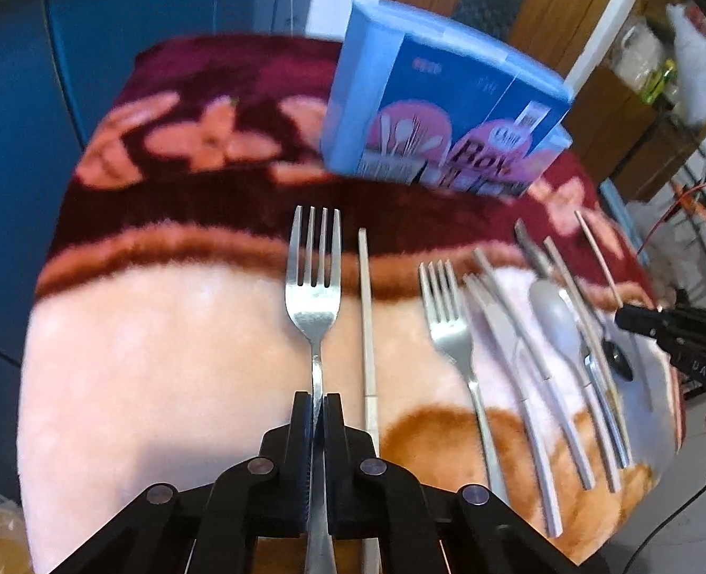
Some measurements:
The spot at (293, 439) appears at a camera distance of 86 mm.
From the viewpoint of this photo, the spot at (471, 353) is 163 mm away.
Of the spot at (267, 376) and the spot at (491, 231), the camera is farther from the spot at (491, 231).
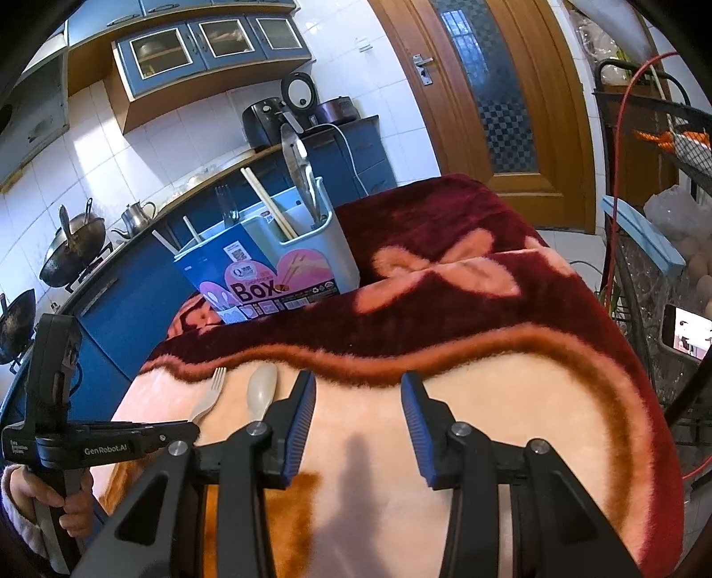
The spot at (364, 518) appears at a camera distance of 105 mm.
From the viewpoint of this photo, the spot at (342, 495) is 119 mm away.
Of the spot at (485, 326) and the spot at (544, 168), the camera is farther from the spot at (544, 168).
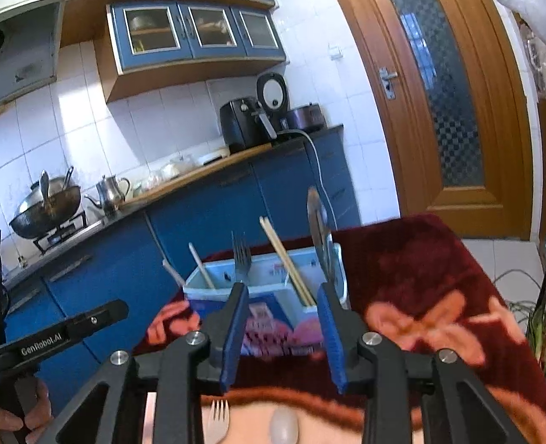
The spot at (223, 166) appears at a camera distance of 893 mm.
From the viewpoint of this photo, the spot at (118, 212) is 781 mm away.
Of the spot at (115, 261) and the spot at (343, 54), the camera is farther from the spot at (343, 54).
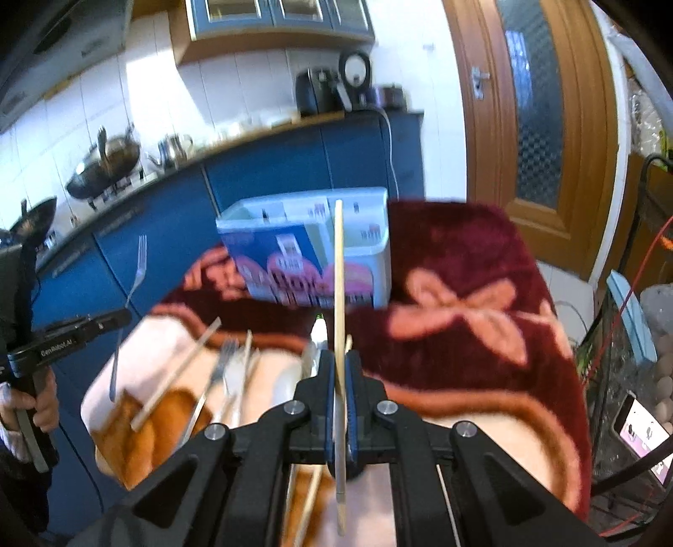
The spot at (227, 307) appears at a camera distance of 321 mm.
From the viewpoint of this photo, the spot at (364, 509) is 123 mm away.
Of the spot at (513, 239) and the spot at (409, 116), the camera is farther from the spot at (409, 116).
